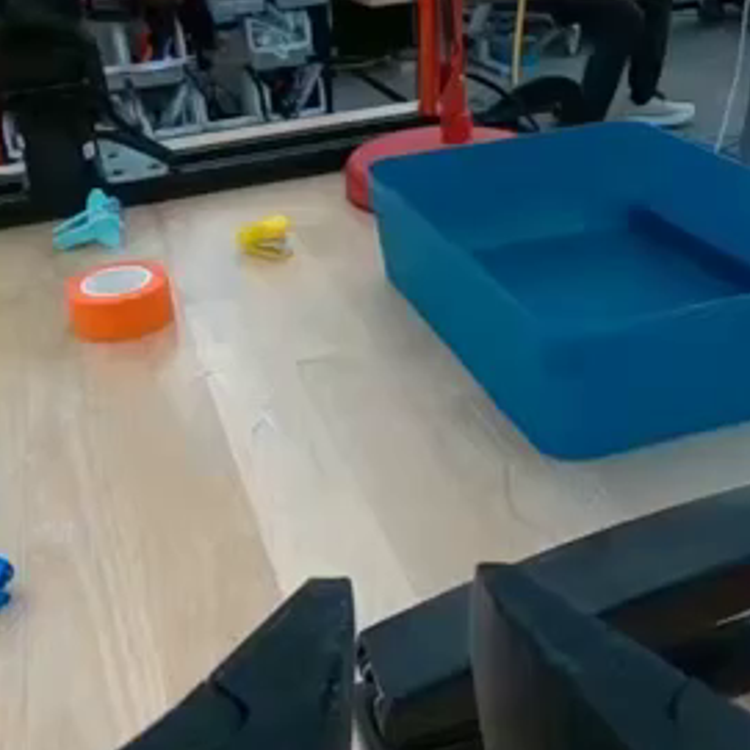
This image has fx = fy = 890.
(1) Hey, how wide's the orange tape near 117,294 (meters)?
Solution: 0.058 m
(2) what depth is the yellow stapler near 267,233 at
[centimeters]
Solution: 59.9 cm
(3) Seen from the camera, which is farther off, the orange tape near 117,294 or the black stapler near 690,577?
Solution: The orange tape
